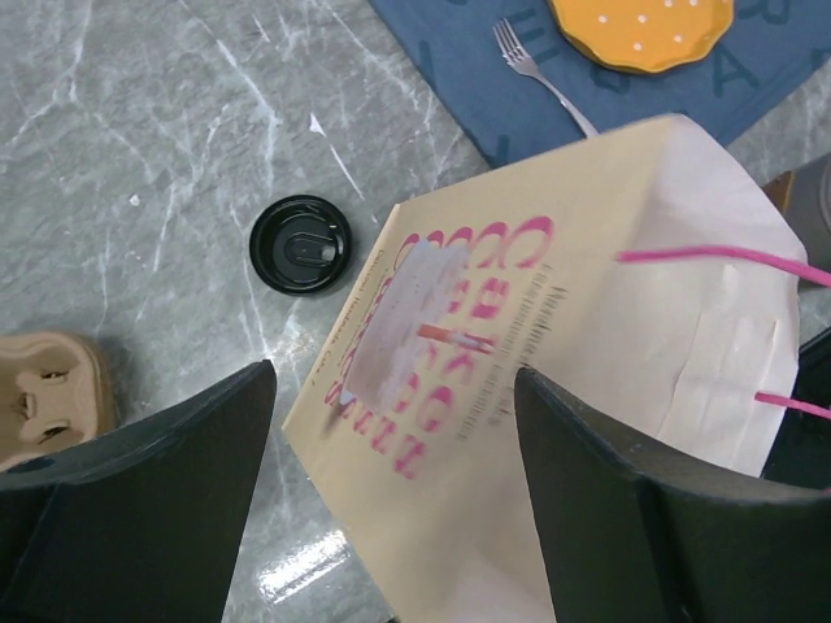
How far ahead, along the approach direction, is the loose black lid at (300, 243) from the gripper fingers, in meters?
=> around 0.256 m
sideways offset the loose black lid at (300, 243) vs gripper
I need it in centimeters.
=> left by 9.9 cm
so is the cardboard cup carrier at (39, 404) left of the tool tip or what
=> yep
